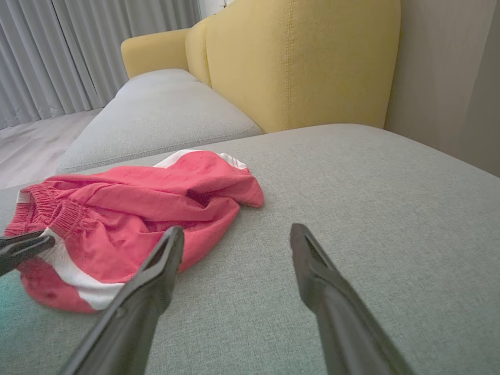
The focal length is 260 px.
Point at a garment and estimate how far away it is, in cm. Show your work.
Pixel: (106, 212)
Edge pixels: (38, 256), (257, 182)
Size in pixels = sqrt((257 - 38)^2 + (256 - 182)^2) = 231 px
Actual size: about 21.0 cm
Distance from the camera = focal length * actual size / size in pixels = 260 * 21.0 / 231 = 23.6 cm
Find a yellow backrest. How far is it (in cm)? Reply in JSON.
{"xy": [297, 55], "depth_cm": 57.6}
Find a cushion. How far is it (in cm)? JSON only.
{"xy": [167, 115], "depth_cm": 78.1}
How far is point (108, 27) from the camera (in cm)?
301.6
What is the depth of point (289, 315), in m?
0.19
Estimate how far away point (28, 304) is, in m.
0.22
